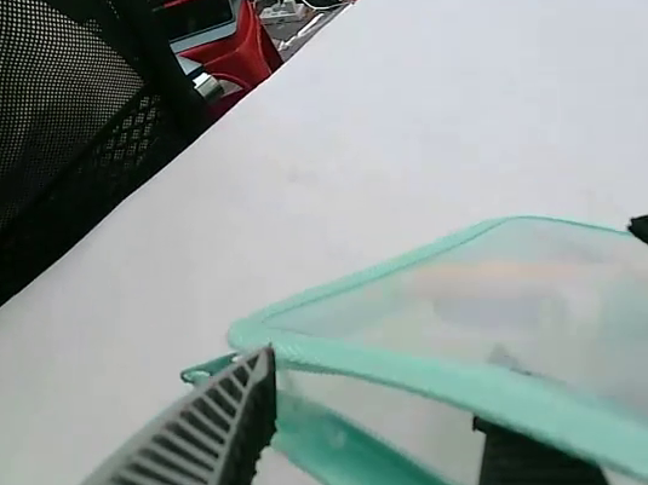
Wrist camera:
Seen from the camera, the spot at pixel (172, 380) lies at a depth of 26.3 centimeters.
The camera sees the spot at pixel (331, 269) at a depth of 27.5 centimeters.
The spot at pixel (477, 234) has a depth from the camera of 26.2 centimeters.
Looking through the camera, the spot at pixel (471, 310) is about 19.8 centimeters away.
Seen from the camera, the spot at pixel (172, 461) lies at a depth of 7.6 centimeters.
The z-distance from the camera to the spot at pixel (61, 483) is 24.9 centimeters.
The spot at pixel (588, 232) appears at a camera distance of 23.7 centimeters.
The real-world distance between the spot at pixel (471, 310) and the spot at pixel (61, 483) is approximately 20.2 centimeters.
